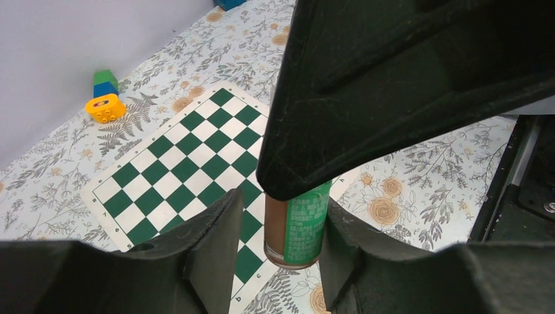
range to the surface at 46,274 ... 3.5 centimeters
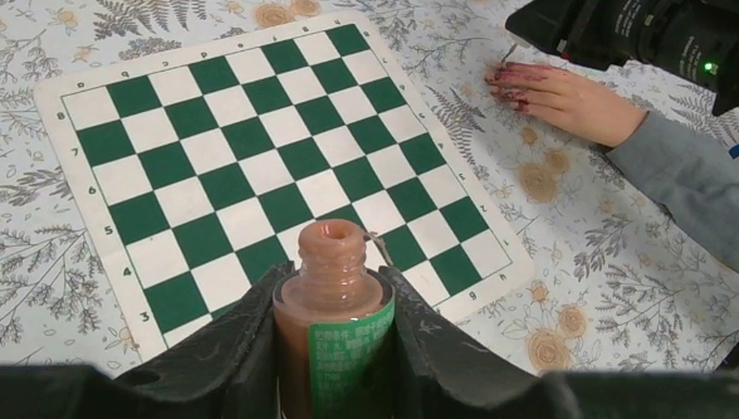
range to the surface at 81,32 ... 47.2 centimeters
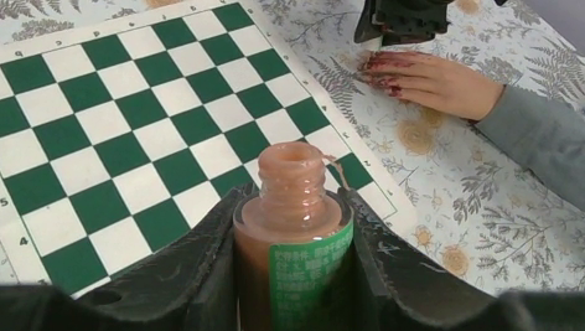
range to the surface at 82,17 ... 52.8 centimeters
